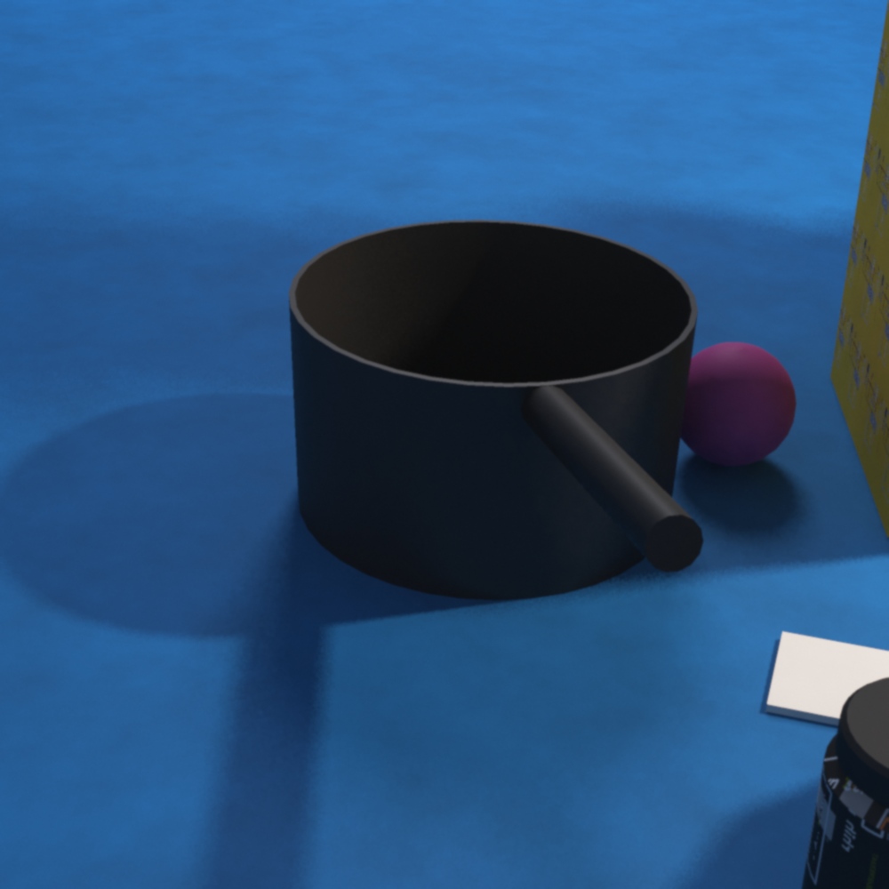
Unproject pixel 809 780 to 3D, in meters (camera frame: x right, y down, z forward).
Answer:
(0.149, 0.138, 0.698)

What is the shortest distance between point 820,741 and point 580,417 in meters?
0.172

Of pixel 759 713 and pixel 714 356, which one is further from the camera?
pixel 714 356

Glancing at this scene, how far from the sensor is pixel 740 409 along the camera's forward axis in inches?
34.87

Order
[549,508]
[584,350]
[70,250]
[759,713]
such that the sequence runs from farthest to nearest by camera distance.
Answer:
[70,250] → [584,350] → [549,508] → [759,713]

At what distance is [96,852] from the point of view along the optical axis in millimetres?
649

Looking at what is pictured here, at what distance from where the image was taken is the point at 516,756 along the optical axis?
706 mm

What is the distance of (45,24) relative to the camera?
1.662 metres

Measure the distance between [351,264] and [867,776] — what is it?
17.67 inches

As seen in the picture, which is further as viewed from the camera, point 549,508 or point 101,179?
point 101,179

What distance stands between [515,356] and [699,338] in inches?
6.59

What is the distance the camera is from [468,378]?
0.963 m

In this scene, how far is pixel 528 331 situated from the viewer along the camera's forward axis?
0.947 metres

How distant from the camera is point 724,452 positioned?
89.9cm

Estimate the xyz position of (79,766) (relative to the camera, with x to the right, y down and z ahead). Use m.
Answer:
(-0.148, 0.131, 0.693)

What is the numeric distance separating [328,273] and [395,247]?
0.158 feet

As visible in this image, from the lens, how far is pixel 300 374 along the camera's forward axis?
81.7 centimetres
